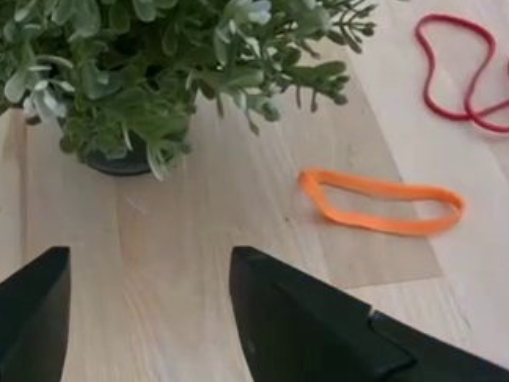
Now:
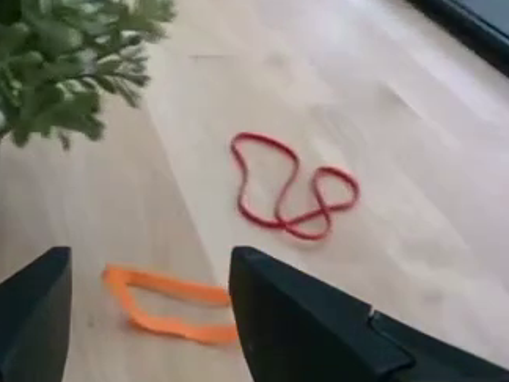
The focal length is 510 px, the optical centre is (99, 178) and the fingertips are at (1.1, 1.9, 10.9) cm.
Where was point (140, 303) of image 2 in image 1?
[331, 199]
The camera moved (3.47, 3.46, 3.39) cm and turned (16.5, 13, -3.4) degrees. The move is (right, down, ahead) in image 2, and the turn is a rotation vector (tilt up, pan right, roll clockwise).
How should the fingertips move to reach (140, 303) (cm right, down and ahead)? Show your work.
Match in image 1: (331, 199)
Lens distortion: small
With the camera's turn undone = (331, 199) rotated by (-16.5, -13, 3.4) degrees = (205, 356)
Parallax in x = 205 - 140 = 65 px
Pixels from centre = 205 - 99 = 106 px
Depth = (focal length * move right - pixels from centre * move ahead) / parallax = (510 * 3.47 - 106 * 3.39) / 65 = (1769.7 - 359.34) / 65 = 1410.36 / 65 = 21.7 cm
Right of the camera = (x - centre x) * depth / focal length = (140 - 99) * 21.7 / 510 = 1.7 cm
Down from the camera = (y - centre y) * depth / focal length = (303 - 178) * 21.7 / 510 = 5.3 cm
Offset = (right, down, depth) - fingertips = (1.7, 5.3, 21.7) - (1.1, 1.9, 10.9) = (0.6, 3.4, 10.8) cm
Is that point where the fingertips would close? no
